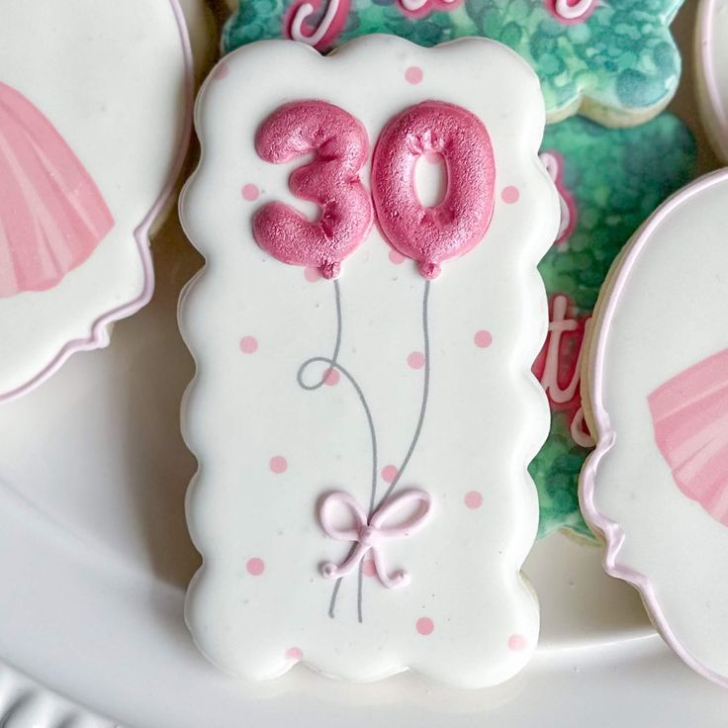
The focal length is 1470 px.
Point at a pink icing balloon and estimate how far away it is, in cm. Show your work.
Pixel: (315, 186)
Edge pixels: (315, 101), (324, 277)
Size in pixels = √((324 - 315)² + (277 - 101)²) = 176 px
Real size ≈ 2.7 cm
Depth = focal length × real size / size in pixels = 1470 × 2.7 / 176 = 22.6 cm
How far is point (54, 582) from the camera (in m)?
0.243
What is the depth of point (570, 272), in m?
0.240
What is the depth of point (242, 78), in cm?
22.7
